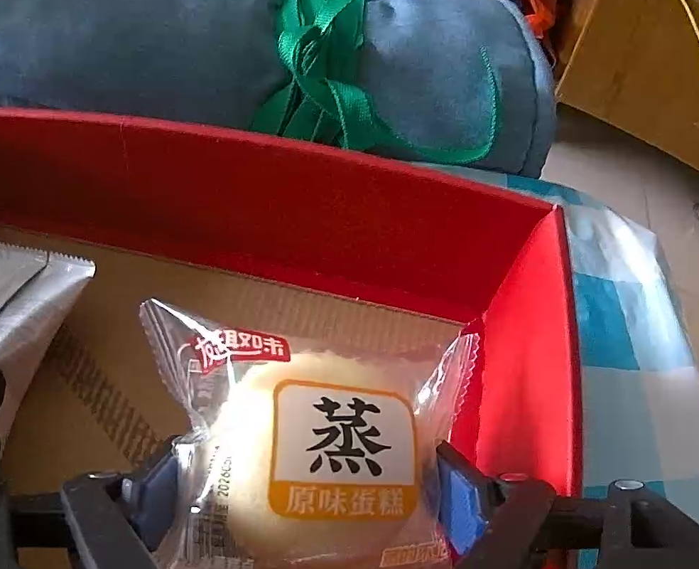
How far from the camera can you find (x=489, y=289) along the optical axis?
215 millimetres

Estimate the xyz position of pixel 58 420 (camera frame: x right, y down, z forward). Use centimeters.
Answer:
(-11.0, 5.0, 17.4)

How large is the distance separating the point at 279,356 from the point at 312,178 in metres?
0.097

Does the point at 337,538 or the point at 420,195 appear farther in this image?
the point at 420,195

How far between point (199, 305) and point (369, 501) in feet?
0.450

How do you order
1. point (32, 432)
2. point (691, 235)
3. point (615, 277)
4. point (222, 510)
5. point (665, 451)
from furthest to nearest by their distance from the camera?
point (691, 235), point (615, 277), point (665, 451), point (32, 432), point (222, 510)

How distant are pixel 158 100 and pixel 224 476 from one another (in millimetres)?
209

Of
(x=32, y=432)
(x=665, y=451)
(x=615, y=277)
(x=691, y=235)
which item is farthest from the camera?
(x=691, y=235)

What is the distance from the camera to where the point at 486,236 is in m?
0.195

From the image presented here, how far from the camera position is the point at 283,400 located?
10.2 centimetres

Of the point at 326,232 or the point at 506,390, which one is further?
the point at 326,232

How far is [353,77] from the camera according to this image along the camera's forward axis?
10.65 inches

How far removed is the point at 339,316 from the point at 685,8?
2.060 feet

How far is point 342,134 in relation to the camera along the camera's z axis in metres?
0.270

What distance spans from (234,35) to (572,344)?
0.225 m

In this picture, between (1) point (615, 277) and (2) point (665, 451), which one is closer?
(2) point (665, 451)

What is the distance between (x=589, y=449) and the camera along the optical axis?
199 millimetres

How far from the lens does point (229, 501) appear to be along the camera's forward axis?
0.307 feet

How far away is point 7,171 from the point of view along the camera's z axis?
20.4 cm

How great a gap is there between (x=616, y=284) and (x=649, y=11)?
1.670 feet

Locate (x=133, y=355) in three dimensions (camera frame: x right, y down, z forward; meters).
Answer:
(-0.085, 0.028, 0.195)

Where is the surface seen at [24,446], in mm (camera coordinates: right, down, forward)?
(-122, 59, 165)

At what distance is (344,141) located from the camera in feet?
0.834
